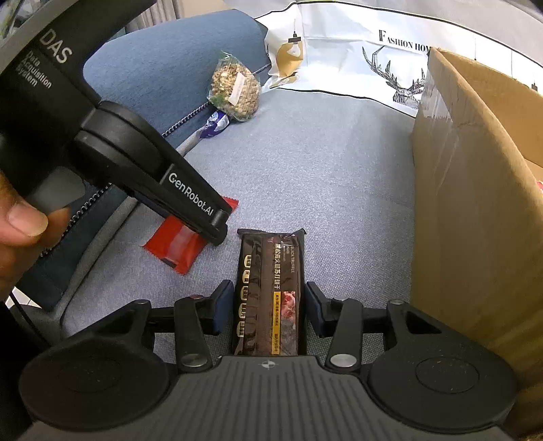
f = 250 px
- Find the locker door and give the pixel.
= locker door not visible
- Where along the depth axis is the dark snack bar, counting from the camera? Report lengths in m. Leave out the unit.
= 0.133
